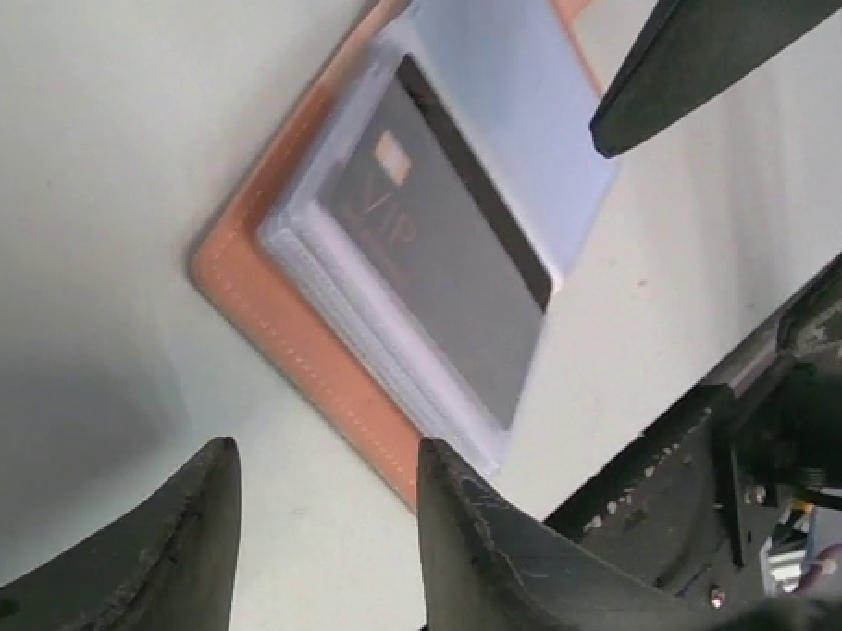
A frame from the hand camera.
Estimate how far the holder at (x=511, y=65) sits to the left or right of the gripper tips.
From here, 2.0 in to the right.

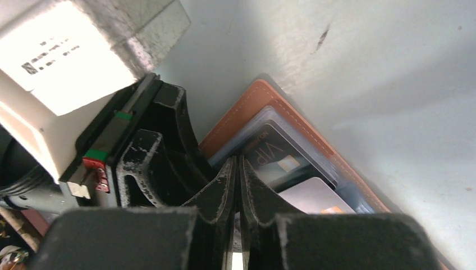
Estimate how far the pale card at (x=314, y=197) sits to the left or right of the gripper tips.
From here, 1.7 in to the right.

